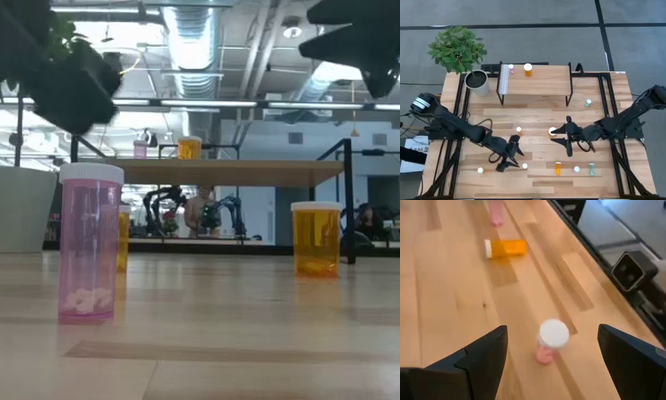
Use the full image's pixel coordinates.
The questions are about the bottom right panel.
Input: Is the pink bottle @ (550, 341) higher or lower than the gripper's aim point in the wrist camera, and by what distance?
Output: Down: 2.8cm.
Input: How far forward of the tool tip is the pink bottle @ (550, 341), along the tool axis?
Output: Roughly 3.5cm.
